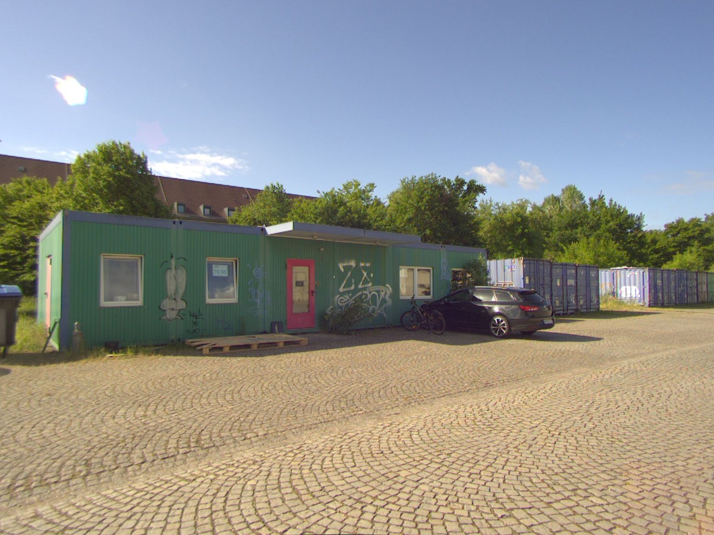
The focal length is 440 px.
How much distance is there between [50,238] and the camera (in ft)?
33.0

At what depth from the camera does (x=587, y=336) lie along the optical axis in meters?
12.3

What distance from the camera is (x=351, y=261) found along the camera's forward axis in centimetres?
1458

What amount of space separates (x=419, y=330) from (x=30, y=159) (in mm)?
69399

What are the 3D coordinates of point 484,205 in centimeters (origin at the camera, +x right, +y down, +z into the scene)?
(1668, -786, 5844)

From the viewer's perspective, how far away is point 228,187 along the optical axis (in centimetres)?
7794

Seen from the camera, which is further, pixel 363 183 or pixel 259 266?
pixel 363 183

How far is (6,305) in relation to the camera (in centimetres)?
874

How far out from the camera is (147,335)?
1027cm

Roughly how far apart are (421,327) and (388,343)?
369cm

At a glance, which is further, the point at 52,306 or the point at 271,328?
the point at 271,328

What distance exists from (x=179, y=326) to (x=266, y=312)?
8.00 feet

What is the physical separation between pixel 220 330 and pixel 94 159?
1120 inches

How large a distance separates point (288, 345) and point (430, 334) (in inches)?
160

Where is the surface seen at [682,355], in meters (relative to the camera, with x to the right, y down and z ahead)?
(6.60, 1.73, 9.13)

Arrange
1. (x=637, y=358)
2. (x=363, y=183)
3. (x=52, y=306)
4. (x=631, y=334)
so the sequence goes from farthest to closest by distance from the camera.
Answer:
(x=363, y=183), (x=631, y=334), (x=52, y=306), (x=637, y=358)

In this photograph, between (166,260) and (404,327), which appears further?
(404,327)

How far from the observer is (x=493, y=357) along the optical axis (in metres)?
8.99

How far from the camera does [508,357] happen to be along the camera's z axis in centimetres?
895

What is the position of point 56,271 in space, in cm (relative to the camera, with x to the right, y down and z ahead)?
(-642, 7, 917)

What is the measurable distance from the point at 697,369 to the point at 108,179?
34385mm

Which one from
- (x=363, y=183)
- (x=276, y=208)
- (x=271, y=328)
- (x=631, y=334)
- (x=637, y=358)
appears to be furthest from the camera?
(x=363, y=183)

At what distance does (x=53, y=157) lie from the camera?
6295cm
